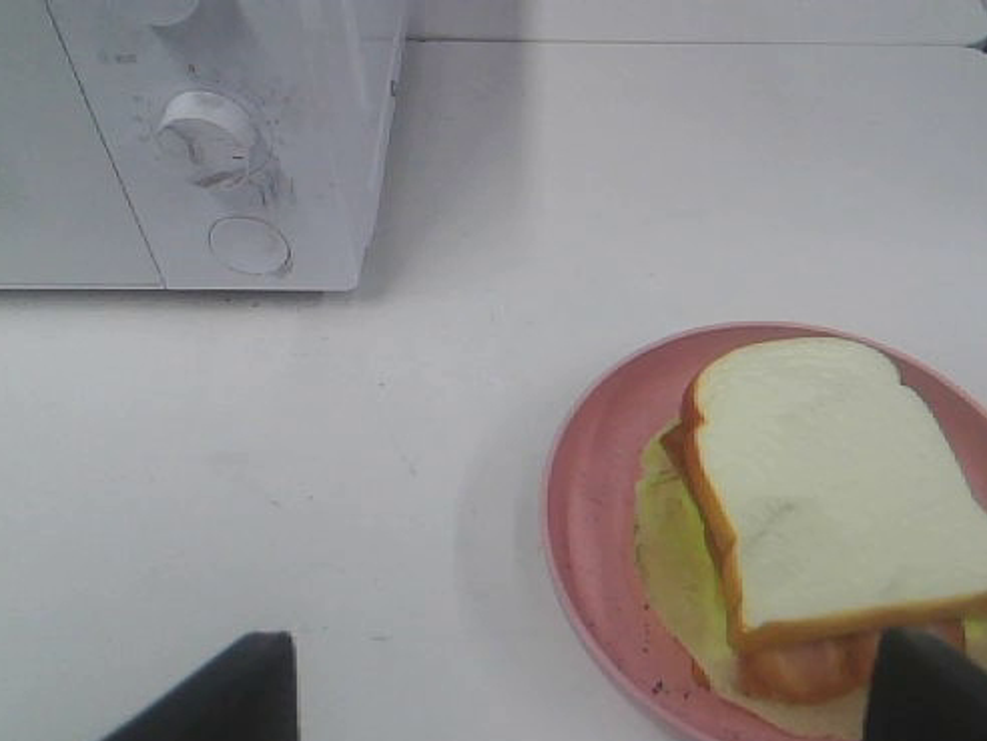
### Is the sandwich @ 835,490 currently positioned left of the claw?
No

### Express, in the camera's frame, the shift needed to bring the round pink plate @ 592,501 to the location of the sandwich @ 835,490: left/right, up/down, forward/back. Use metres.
0.093 m right / 0.007 m up / 0.046 m back

